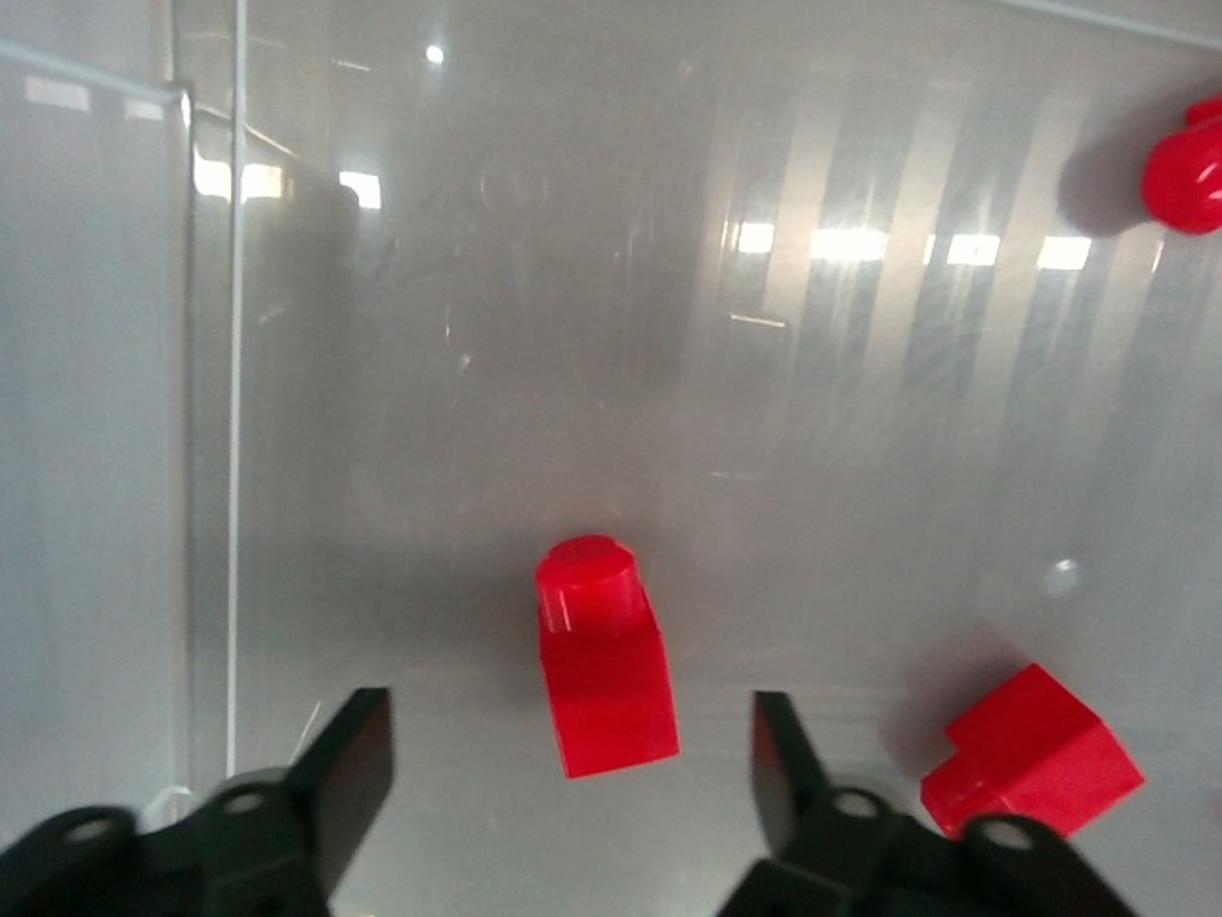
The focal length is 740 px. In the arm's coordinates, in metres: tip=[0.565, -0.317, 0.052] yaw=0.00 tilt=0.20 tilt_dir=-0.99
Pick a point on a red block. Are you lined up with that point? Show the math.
Red block: at (604, 660)
Where the gripper would land: (566, 701)
Gap right in the image ≈ 0.010 m
Gap up in the image ≈ 0.009 m
Image right, in the arm's axes = (cos(yaw), sin(yaw)) = (cos(0.00), sin(0.00)) = (1.000, 0.000)
Image up, in the arm's axes = (-sin(yaw), cos(yaw)) = (0.000, 1.000)
Move = gap right * image right + gap up * image up = 0.010 * (1.000, 0.000) + 0.009 * (0.000, 1.000) = (0.010, 0.009) m
Goal = tip + move = (0.565, -0.317) + (0.010, 0.009) = (0.575, -0.308) m
Length of the move = sqrt(0.010^2 + 0.009^2) = 0.013 m
Lined up (within 0.02 m)? 0.013 < 0.02, so yes
